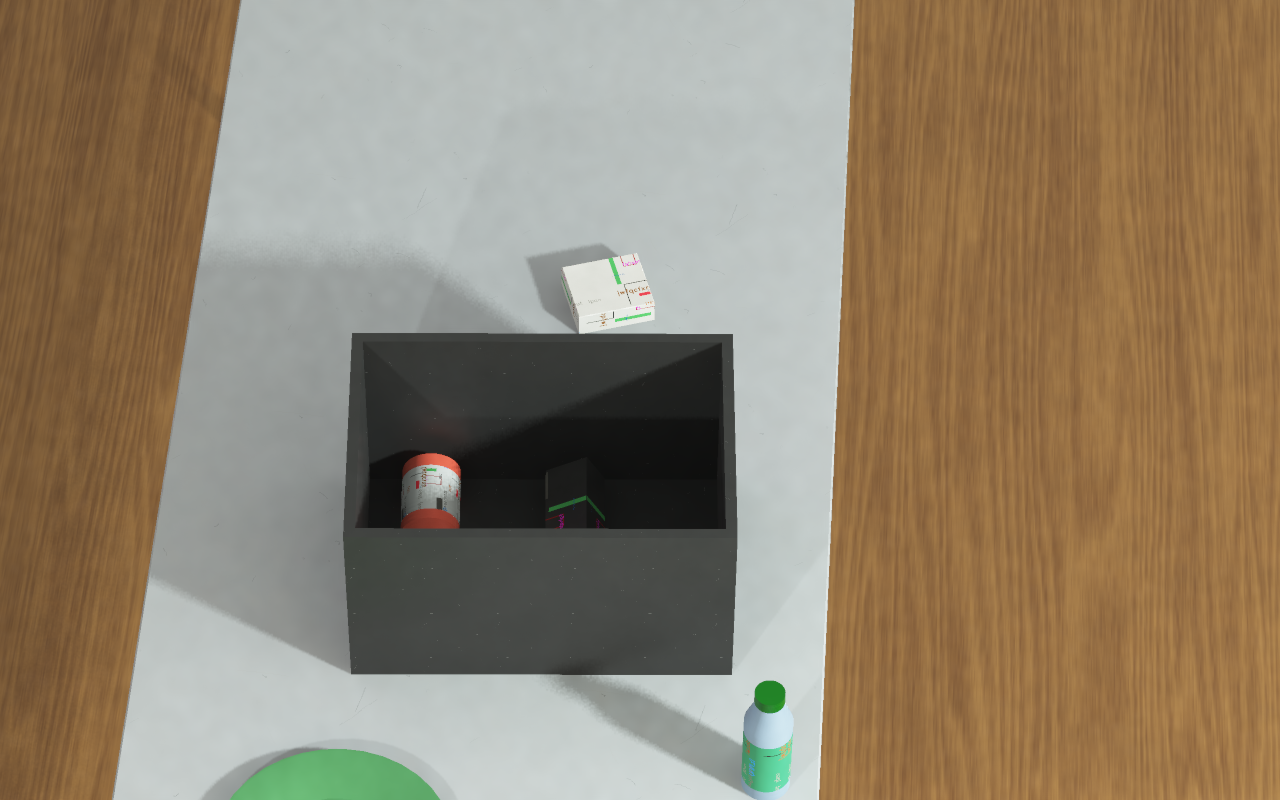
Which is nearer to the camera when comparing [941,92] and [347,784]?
[347,784]

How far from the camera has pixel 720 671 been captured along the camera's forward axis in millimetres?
4782

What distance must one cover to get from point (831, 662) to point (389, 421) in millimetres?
1087

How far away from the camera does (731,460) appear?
468.1 centimetres

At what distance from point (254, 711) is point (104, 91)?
71.88 inches

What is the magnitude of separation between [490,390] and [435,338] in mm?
93

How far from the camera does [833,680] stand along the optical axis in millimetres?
5779

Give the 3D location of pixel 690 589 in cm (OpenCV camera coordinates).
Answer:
(4.9, 18.5, 468.0)

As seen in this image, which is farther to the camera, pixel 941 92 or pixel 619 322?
pixel 941 92

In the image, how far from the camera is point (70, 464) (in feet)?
19.627

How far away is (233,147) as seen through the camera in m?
5.243

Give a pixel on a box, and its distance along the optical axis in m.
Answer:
(608, 293), 5.074 m

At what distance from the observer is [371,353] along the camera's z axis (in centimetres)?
478.9

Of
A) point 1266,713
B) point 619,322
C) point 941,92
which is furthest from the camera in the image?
point 941,92

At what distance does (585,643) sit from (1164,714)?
4.013 ft

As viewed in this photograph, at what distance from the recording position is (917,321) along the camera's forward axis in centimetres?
614.9

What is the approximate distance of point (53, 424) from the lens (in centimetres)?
602.4

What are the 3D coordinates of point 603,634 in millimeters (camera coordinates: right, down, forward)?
(-36, 232, 4735)
